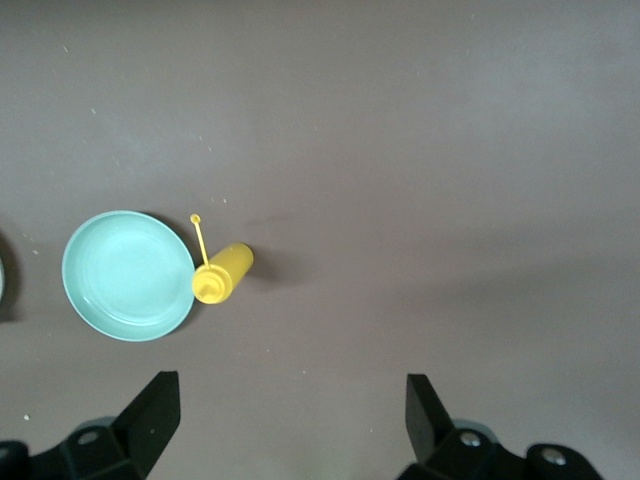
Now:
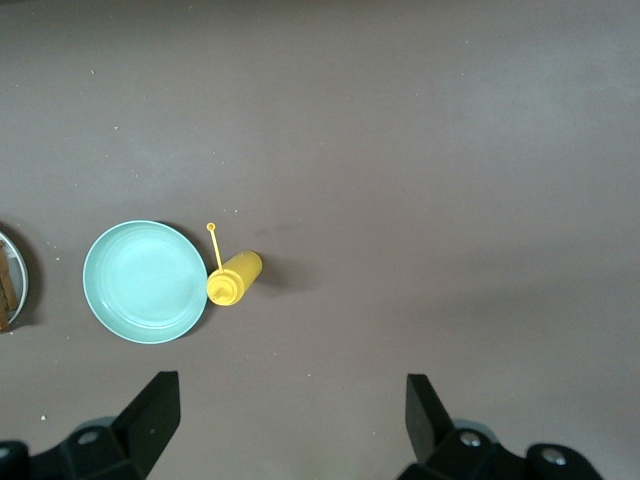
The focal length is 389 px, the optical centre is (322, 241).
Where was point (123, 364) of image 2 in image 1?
[108, 362]
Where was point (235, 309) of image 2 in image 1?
[225, 305]
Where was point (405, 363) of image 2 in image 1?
[404, 358]
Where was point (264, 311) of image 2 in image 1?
[256, 306]
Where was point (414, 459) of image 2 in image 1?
on the gripper
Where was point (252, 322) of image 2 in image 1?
[243, 318]
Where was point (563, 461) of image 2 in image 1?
on the gripper
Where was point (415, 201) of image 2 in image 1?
[416, 189]
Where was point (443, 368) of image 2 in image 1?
[444, 364]
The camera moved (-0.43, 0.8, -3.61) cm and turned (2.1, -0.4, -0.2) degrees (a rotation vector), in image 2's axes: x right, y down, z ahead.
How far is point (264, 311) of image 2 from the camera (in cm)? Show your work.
Match in image 1: (256, 306)
Lens distortion: small
Corrected for the turn = (256, 306) rotated by (-2.1, 0.4, 0.2) degrees = (258, 320)
Disparity in y = 320 - 311 = 9 px, too small to triangulate
Depth ~ 63.1 cm
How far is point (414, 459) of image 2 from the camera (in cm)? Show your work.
Match in image 1: it moves with the camera, so can't triangulate
Depth ~ 66.2 cm
